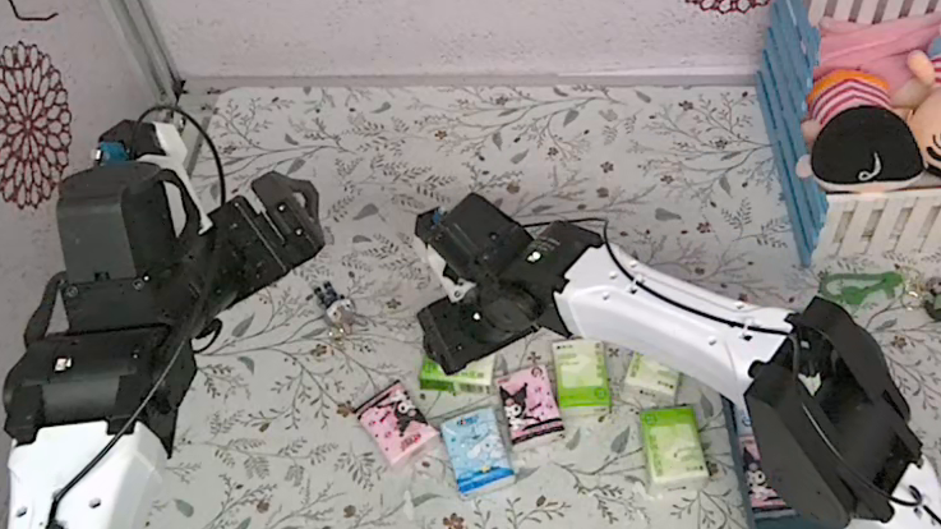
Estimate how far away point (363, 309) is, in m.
1.03
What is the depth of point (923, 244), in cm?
106.3
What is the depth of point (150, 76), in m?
1.24
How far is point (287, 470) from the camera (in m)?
0.91
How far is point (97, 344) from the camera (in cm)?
51.7
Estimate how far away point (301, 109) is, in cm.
121.5
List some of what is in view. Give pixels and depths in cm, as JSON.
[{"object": "blue Cinnamoroll tissue pack", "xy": [478, 450], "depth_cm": 89.9}, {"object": "black-haired plush doll", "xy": [861, 143], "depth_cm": 101.9}, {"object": "pink plush doll", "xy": [863, 63], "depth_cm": 114.0}]
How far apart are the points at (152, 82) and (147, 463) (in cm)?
86.0
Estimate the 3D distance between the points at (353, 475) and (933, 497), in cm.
53.4
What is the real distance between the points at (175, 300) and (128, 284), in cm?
5.1
